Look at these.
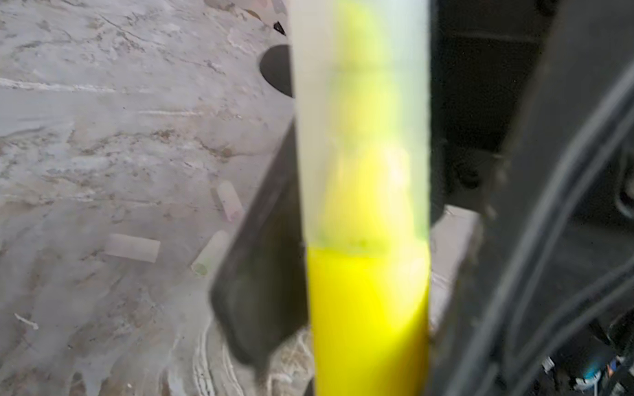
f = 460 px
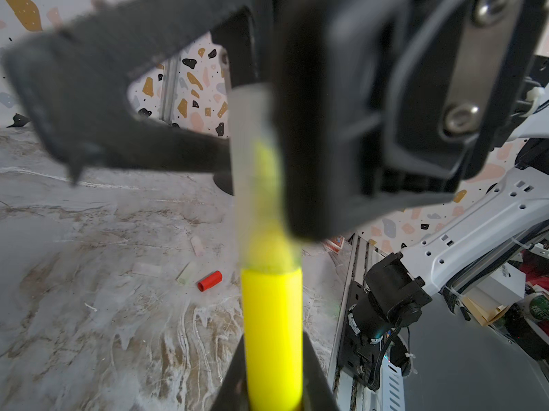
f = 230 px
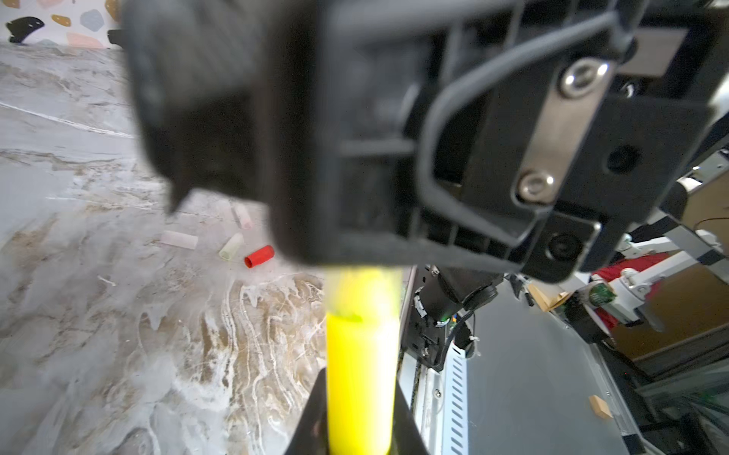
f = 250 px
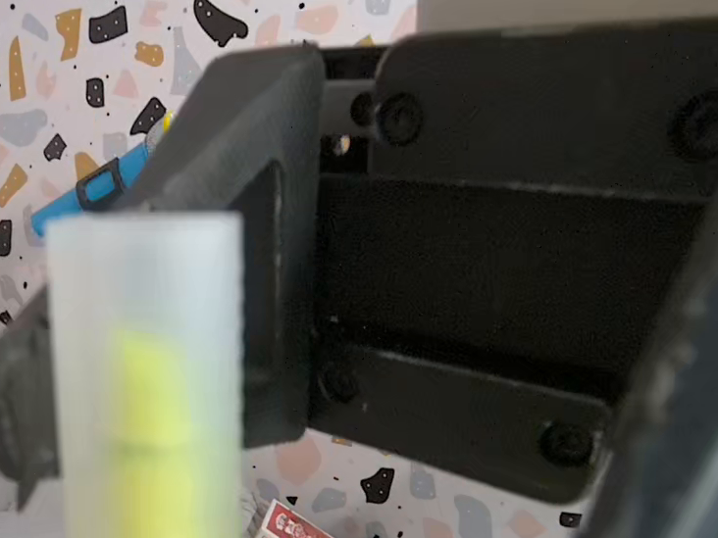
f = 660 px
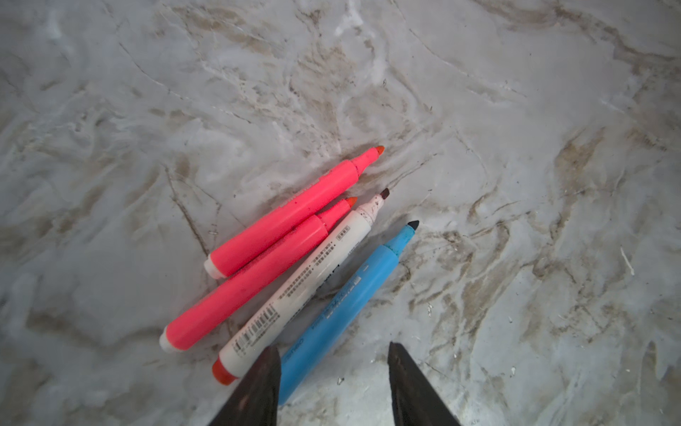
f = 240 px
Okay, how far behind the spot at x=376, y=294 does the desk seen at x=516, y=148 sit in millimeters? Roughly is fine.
About 29 millimeters
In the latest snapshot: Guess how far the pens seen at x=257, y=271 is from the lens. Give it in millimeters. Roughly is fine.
About 127 millimeters
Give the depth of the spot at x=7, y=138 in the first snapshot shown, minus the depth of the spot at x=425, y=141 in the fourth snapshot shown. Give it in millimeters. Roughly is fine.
307 millimeters
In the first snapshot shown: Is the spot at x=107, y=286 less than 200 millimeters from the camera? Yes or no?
No
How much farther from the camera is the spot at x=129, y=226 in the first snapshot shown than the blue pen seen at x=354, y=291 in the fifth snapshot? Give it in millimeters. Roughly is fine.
272 millimeters
